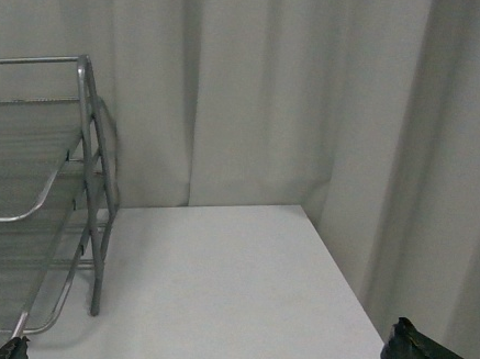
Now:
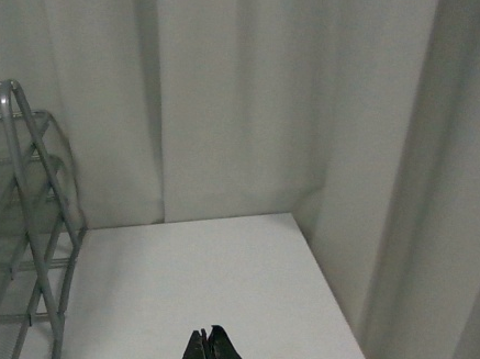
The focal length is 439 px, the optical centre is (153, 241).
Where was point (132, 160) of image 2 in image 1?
[166, 144]
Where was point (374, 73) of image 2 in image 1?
[374, 78]
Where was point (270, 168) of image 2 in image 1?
[284, 160]
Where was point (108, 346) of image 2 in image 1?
[140, 289]
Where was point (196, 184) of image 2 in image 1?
[219, 170]
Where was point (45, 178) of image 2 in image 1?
[97, 147]
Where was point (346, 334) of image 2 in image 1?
[346, 291]
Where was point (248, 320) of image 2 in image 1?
[262, 277]
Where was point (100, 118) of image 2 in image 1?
[143, 103]
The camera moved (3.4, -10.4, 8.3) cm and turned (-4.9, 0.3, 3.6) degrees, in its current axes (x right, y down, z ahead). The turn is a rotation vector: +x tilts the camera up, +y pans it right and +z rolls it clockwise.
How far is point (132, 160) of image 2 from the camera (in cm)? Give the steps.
Same point in image 1: (166, 144)
Lens distortion: small
Without the rotation = (166, 144) rotated by (4.9, -0.3, -3.6) degrees = (157, 103)
Shift in y = 103 - 160 = -57 px
Pixels from centre = 103 - 241 = -138 px
Depth = (focal length · move down - pixels from centre · move ahead) / shift = (439 · (-10.4) - (-138) · 8.3) / (-57) = (-4565.6 - (-1145.4)) / (-57) = -3420.2 / (-57) = 60.0 cm
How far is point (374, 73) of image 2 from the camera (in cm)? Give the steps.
Same point in image 1: (374, 78)
Lens distortion: small
Without the rotation = (374, 78) rotated by (4.9, -0.3, -3.6) degrees = (367, 20)
Shift in y = 20 - 73 = -53 px
Pixels from centre = 20 - 241 = -221 px
Depth = (focal length · move down - pixels from centre · move ahead) / shift = (439 · (-10.4) - (-221) · 8.3) / (-53) = (-4565.6 - (-1834.3)) / (-53) = -2731.3 / (-53) = 51.5 cm
